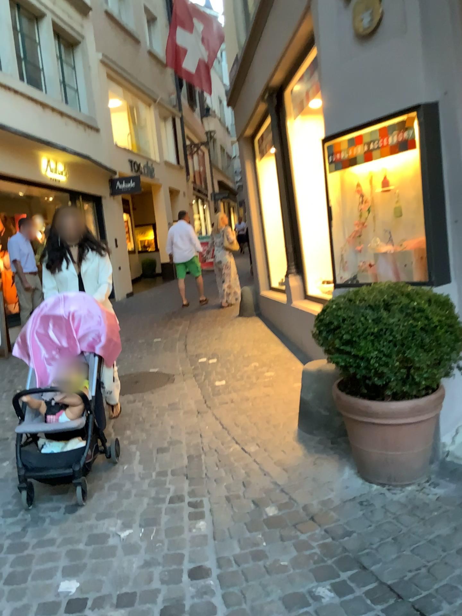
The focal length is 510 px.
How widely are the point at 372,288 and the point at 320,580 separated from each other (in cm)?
141

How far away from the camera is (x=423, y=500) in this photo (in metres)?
2.43

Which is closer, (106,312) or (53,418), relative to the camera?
(53,418)

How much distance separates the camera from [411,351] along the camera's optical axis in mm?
2316

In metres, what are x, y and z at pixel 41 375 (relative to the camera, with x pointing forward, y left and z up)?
(3.06, 1.13, -0.44)

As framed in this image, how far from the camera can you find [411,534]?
219cm

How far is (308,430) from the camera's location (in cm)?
332

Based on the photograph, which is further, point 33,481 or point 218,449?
point 218,449

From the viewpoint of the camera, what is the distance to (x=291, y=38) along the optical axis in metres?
4.19

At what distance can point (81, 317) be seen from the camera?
3.15 meters

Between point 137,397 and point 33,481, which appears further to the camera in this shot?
point 137,397

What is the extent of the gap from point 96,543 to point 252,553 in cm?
73

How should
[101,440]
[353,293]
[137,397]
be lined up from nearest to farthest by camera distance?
[353,293] → [101,440] → [137,397]

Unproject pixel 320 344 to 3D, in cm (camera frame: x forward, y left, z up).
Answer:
(268, -47, -22)

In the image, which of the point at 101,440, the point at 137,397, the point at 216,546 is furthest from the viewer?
the point at 137,397

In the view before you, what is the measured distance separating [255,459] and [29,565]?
1.35 metres

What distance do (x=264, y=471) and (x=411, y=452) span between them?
2.69ft

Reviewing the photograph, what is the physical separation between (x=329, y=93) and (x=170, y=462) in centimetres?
252

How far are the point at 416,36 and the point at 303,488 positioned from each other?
2.46 metres

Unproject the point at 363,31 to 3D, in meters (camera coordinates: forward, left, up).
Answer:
(2.95, -0.77, 1.56)

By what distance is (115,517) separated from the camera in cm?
255

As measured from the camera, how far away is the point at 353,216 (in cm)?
336

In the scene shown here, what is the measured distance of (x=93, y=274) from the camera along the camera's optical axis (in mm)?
3576
